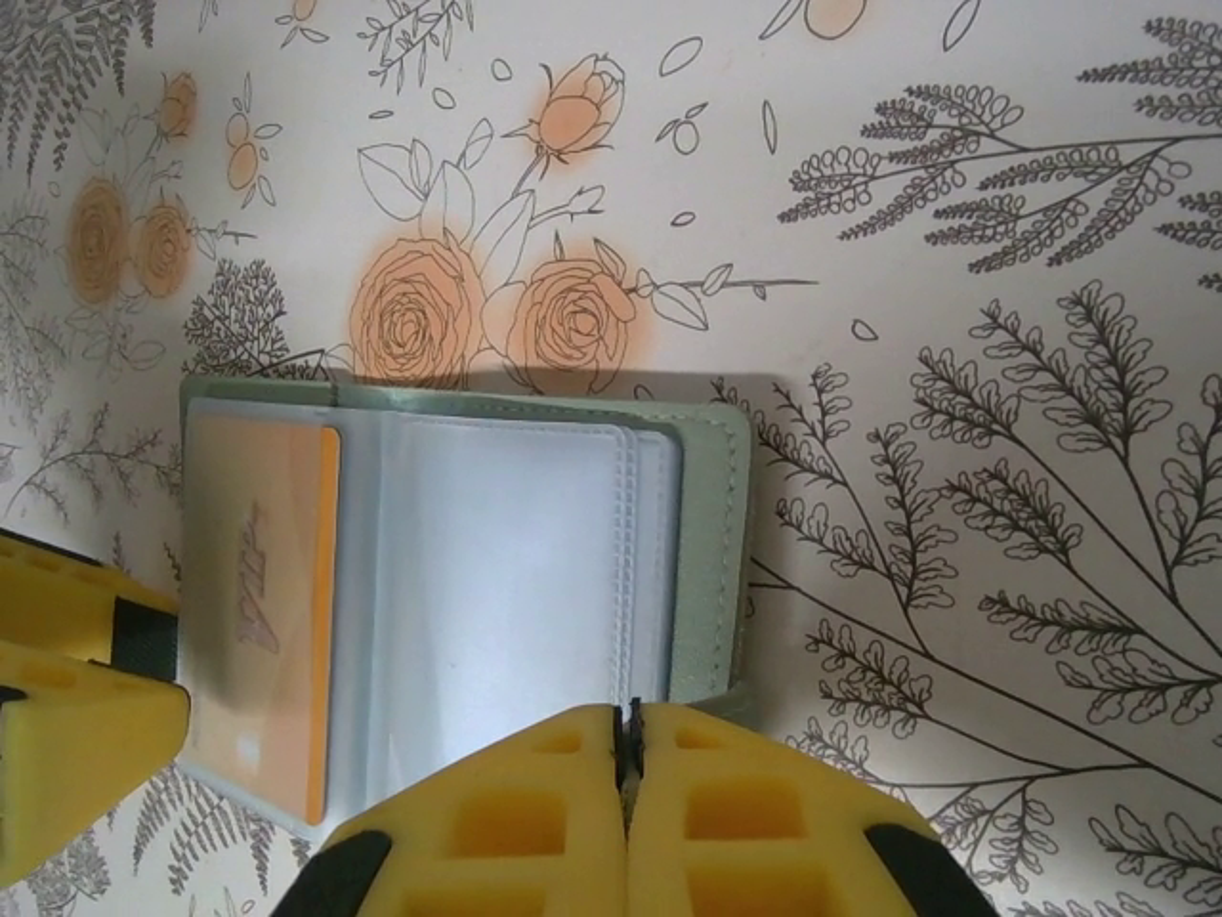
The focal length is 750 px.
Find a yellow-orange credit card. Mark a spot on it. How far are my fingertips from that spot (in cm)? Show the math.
Where the fingertips would meet: at (626, 742), depth ≈ 9.3 cm
Yellow-orange credit card: at (260, 495), depth ≈ 16.8 cm
Forward = object depth − fingertip depth = 16.8 − 9.3 = 7.5 cm
Right of the fingertips ≈ -8.2 cm
Down from the fingertips ≈ -2.7 cm
Total distance = √(forward² + right² + down²) = √(7.5² + (-8.2)² + (-2.7)²) = 11.4 cm
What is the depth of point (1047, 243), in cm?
9.6
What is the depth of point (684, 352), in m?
0.124
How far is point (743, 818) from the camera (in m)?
0.072
